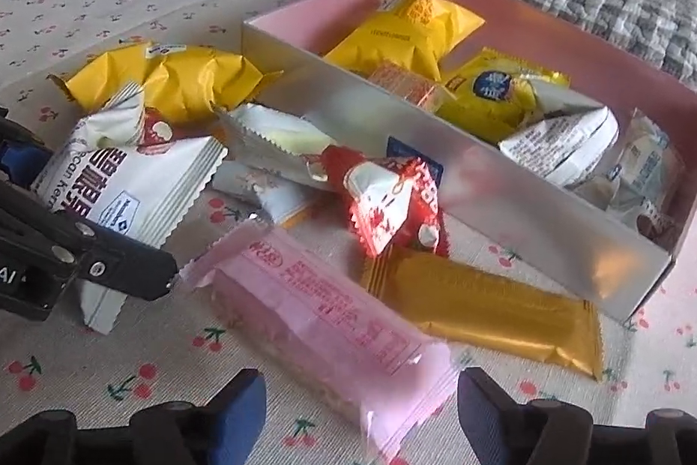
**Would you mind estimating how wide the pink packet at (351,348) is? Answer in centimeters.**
Probably around 3.5 centimeters.

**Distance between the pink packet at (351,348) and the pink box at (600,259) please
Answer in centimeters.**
Around 12.2 centimeters.

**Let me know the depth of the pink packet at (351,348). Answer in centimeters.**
The depth is 16.9 centimeters.

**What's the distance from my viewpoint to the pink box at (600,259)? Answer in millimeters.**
About 224 millimeters.

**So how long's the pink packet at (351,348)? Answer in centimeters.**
I'd put the pink packet at (351,348) at 9.2 centimeters.

